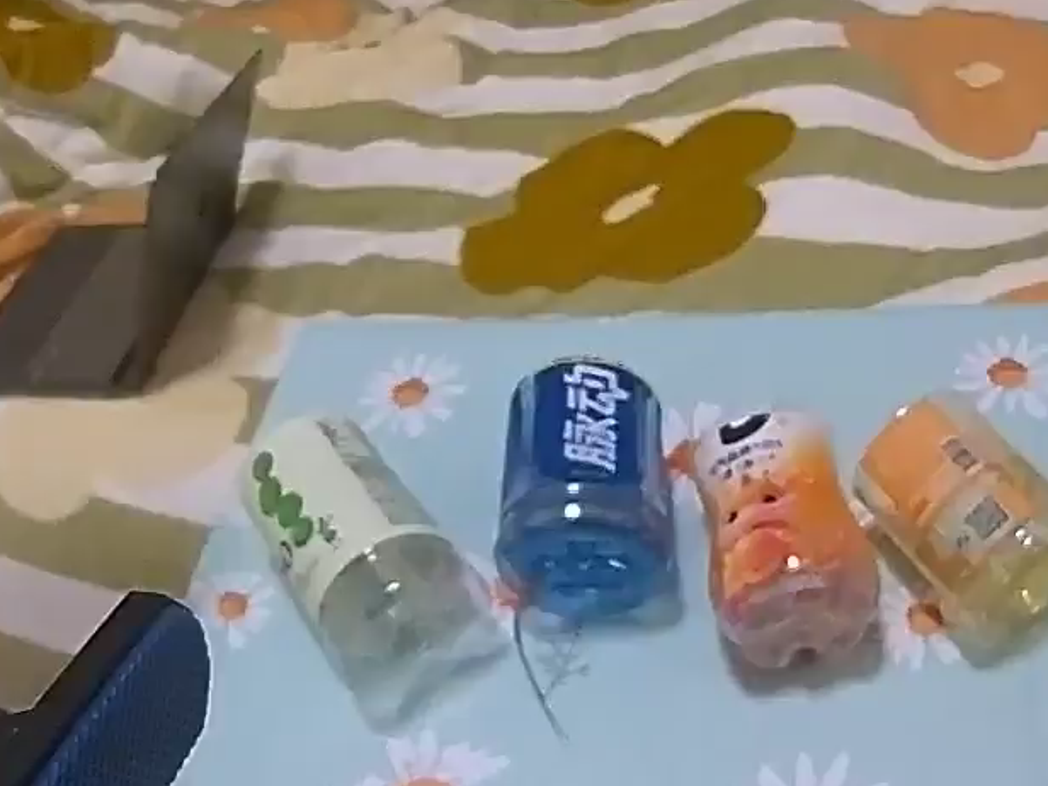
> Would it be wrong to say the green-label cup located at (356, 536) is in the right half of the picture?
Yes
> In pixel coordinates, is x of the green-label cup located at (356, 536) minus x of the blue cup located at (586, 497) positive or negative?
Negative
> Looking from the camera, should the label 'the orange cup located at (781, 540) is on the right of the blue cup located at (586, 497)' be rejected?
No
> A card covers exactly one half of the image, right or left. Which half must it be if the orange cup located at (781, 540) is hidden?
Right
